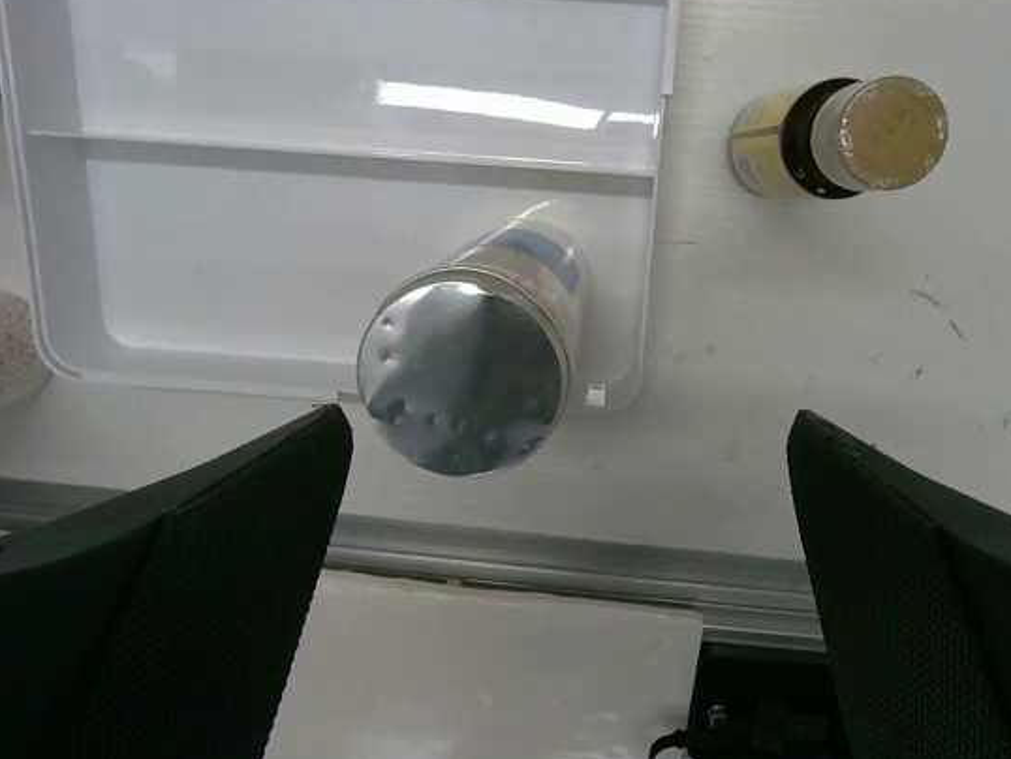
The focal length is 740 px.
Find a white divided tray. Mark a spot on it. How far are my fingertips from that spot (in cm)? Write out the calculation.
Where the fingertips would meet: at (566, 427), depth ≈ 14.9 cm
White divided tray: at (282, 91), depth ≈ 32.7 cm
Ahead = object depth − fingertip depth = 32.7 − 14.9 = 17.8 cm
Right of the fingertips ≈ -13.5 cm
Down from the fingertips ≈ -13.0 cm
Total distance = √(ahead² + right² + down²) = √(17.8² + (-13.5)² + (-13.0)²) = 25.8 cm
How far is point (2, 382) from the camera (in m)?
0.344
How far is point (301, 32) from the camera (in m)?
0.320
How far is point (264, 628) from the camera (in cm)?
11.2
